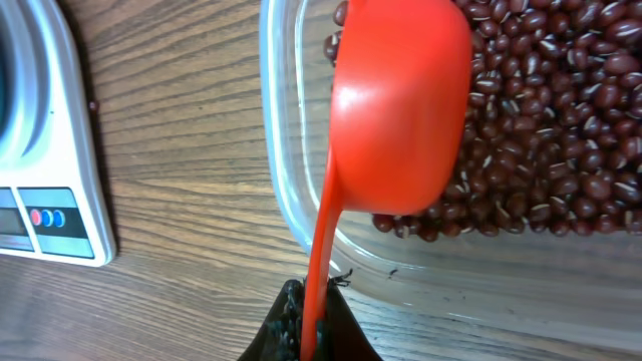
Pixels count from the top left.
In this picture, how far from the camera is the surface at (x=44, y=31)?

8 in.

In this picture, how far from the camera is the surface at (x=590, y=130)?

4 in.

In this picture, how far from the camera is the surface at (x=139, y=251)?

9 in.

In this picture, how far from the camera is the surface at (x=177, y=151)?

8 in.

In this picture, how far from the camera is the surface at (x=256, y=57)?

7 in.

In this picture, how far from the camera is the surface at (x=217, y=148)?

8 in.

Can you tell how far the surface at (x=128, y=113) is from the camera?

9 in.

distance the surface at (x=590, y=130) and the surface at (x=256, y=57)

6 in.

